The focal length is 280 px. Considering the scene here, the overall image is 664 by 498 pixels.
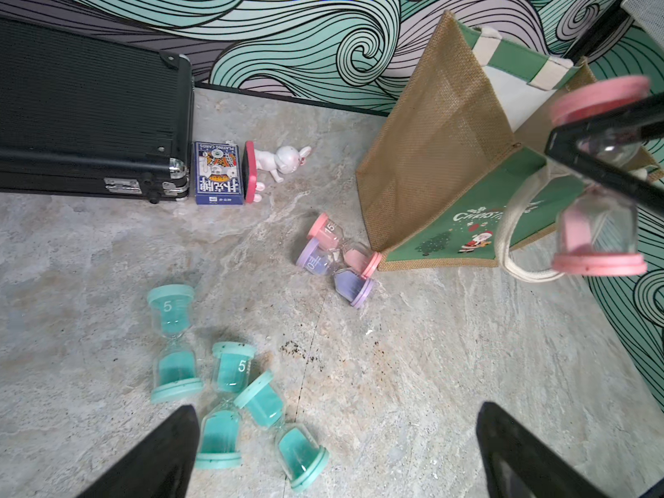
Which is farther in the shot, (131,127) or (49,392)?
(131,127)

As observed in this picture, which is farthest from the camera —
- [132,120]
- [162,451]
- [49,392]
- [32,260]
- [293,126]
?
[293,126]

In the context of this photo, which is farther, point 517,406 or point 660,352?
point 660,352

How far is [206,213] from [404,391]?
33.8 cm

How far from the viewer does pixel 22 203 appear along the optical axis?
1.023 ft

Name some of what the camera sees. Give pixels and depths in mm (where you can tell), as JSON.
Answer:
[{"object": "drooping white rope handle", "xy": [504, 233]}, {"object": "hourglass", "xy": [597, 234], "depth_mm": 162}, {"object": "canvas bag", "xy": [431, 141], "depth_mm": 322}]

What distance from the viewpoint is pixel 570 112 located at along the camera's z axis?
162 millimetres

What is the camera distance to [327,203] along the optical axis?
0.450 meters

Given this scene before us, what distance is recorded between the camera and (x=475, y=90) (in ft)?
0.897

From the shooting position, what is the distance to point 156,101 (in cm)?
35.3

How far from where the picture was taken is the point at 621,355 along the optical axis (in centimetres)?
51.6

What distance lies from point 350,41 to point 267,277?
431 millimetres

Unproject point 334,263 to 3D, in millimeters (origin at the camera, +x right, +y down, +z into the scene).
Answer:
(3, 20, 386)

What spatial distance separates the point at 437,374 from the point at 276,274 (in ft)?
0.830

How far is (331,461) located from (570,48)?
2.928ft

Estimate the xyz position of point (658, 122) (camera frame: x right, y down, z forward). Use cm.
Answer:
(15.7, -5.7, 13.2)

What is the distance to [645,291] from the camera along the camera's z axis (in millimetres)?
547

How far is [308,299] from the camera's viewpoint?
0.367m
